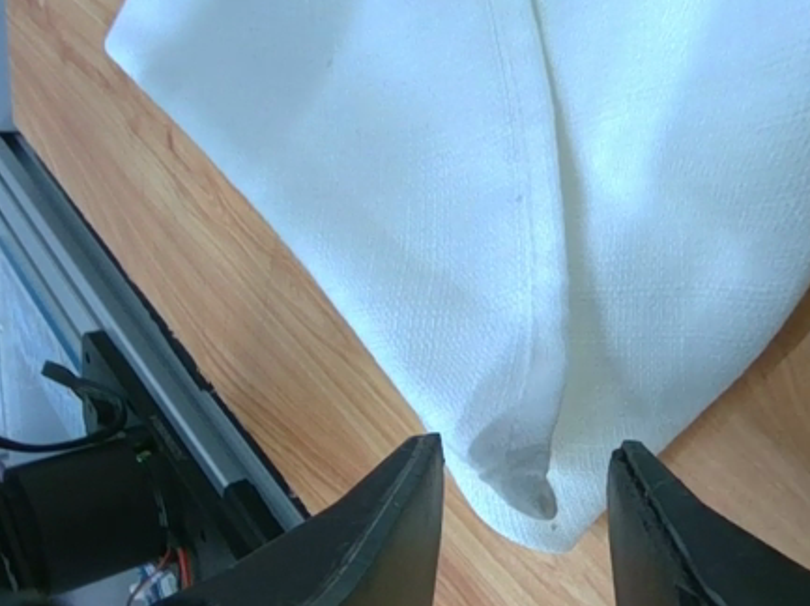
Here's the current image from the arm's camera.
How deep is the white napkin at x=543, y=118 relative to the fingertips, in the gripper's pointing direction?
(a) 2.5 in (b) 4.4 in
(a)
